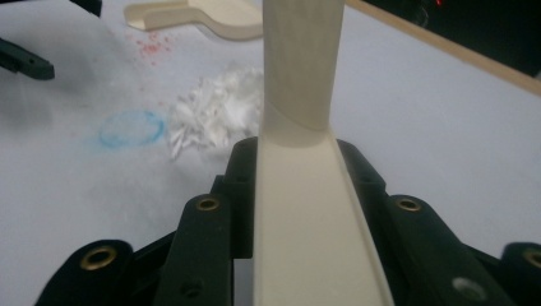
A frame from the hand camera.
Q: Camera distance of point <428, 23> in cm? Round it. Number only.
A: 171
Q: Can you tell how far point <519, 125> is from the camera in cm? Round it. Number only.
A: 28
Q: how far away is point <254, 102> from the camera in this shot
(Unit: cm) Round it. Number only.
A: 25
